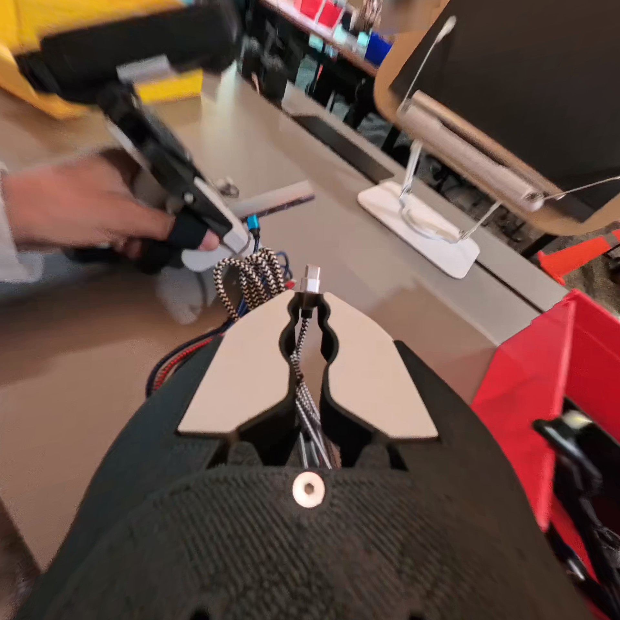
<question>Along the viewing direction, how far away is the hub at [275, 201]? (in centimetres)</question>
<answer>22.8 centimetres</answer>
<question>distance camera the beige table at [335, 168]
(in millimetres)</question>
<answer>500 millimetres</answer>
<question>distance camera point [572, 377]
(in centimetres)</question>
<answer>30.7 centimetres</answer>
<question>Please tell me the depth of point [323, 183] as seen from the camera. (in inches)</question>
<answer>17.6 inches</answer>
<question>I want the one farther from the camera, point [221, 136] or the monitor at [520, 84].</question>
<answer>point [221, 136]</answer>
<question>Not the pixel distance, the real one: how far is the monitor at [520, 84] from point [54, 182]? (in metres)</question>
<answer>0.446 metres</answer>
